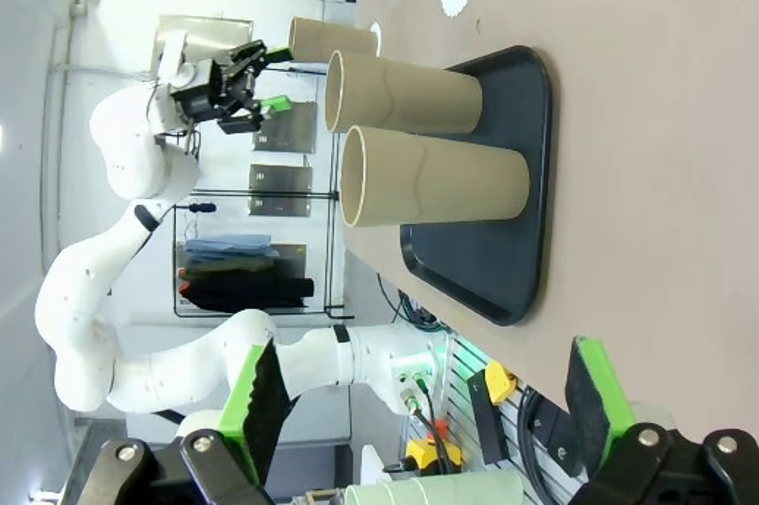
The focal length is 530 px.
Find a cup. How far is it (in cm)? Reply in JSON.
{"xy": [400, 177], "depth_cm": 42.0}
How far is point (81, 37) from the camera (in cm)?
363.8
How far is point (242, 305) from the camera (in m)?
3.97
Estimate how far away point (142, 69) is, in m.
3.82
